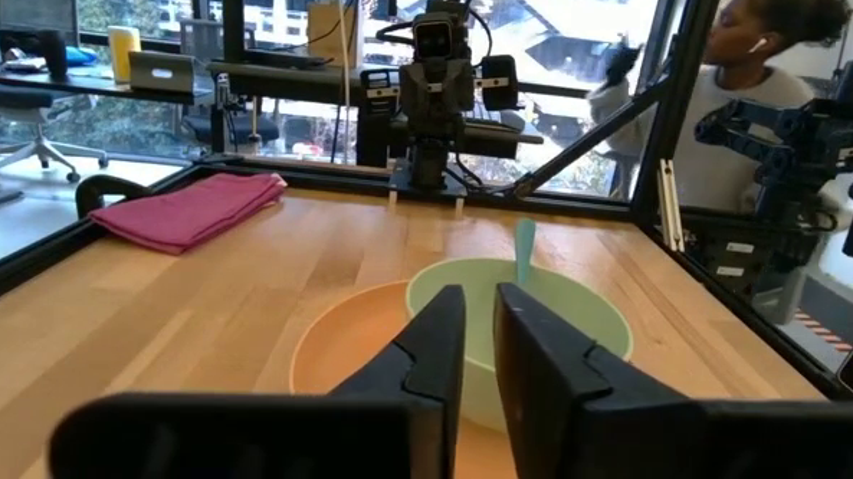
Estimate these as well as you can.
Compute the distance along the gripper's forward axis from the finger tips to the pale green bowl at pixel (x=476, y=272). -> 247mm
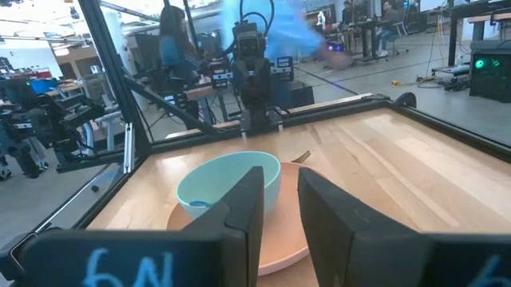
Compute the distance along the gripper's forward axis from the finger tips to the bowl at pixel (x=206, y=183). -> 254mm
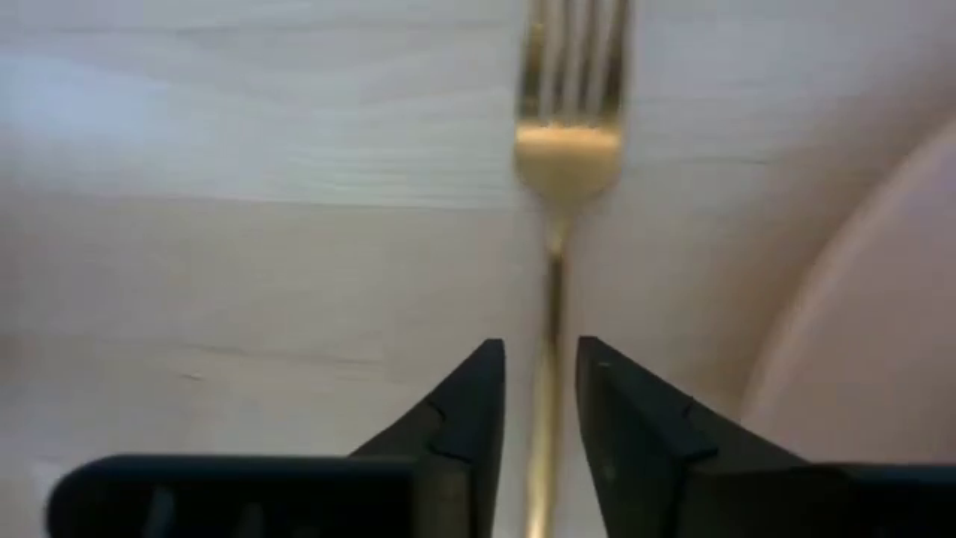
Compute the distance along the gripper's forward axis from the finger tips to the gold fork. -> 24mm
